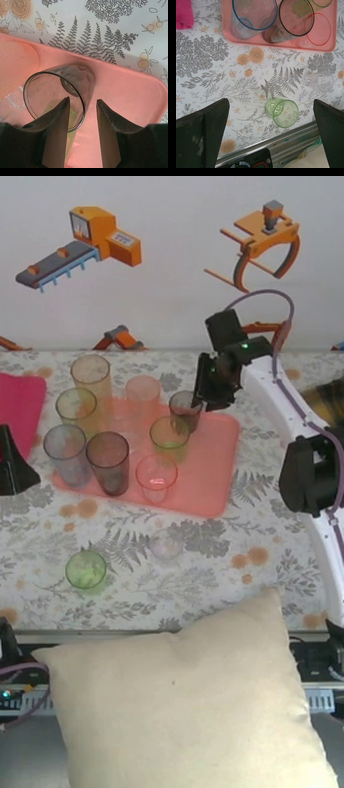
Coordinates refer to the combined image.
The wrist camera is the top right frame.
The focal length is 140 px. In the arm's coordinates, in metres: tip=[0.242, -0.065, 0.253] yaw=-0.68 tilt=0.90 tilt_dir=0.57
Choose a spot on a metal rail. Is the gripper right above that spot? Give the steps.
Metal rail: at (291, 143)
Where the gripper would land: (238, 88)
Error right in the picture ≈ 0.174 m
Error up in the picture ≈ -0.188 m
Picture right, in the arm's axes = (cos(yaw), sin(yaw)) = (cos(-0.68), sin(-0.68)) = (0.778, -0.629)
Picture up, in the arm's axes = (-sin(yaw), cos(yaw)) = (0.629, 0.778)
Move = error right × picture right + error up × picture up = 0.174 × (0.778, -0.629) + (-0.188) × (0.629, 0.778) = (0.017, -0.256) m
Target = tip + move = (0.242, -0.065) + (0.017, -0.256) = (0.259, -0.321) m
Distance to move = √(0.017² + (-0.256)²) = 0.257 m
Lined up (within 0.02 m)? 0.257 ≥ 0.02, so no
